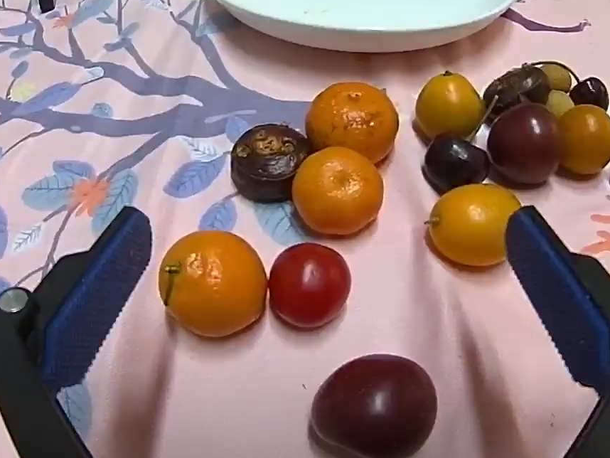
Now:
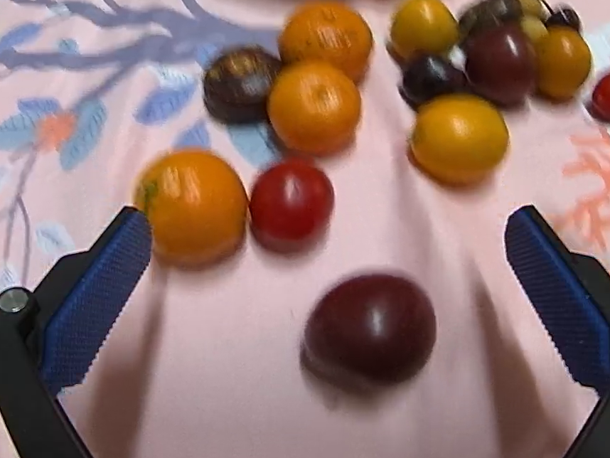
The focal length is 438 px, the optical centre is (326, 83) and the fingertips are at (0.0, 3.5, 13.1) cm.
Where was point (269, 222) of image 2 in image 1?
[287, 303]
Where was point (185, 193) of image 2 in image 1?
[207, 270]
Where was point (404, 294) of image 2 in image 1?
[409, 379]
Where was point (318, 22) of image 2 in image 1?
[344, 103]
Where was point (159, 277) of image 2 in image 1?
[176, 338]
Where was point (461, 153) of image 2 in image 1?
[478, 239]
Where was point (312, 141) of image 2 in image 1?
[333, 225]
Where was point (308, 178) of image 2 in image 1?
[326, 262]
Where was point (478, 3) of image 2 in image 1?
[505, 75]
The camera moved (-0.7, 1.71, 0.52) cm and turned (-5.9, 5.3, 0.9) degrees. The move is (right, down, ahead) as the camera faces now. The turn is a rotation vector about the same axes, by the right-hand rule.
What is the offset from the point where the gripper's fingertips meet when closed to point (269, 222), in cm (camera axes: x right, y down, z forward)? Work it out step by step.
Same point in image 1: (287, 303)
Lens distortion: too large to triangulate
Estimated depth ~ 14.2 cm
Right of the camera ~ -1.9 cm
Down from the camera ~ 4.7 cm
Offset = (right, down, depth) - fingertips = (-1.9, 4.7, 14.2) - (0.0, 3.5, 13.1) = (-1.9, 1.2, 1.1) cm
Between the fingers? maybe
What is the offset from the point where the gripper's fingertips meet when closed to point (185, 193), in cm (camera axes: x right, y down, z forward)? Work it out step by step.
Same point in image 1: (207, 270)
Lens distortion: too large to triangulate
Estimated depth ~ 13.2 cm
Right of the camera ~ -4.5 cm
Down from the camera ~ 3.5 cm
Offset = (right, down, depth) - fingertips = (-4.5, 3.5, 13.2) - (0.0, 3.5, 13.1) = (-4.5, 0.0, 0.1) cm
Between the fingers? maybe
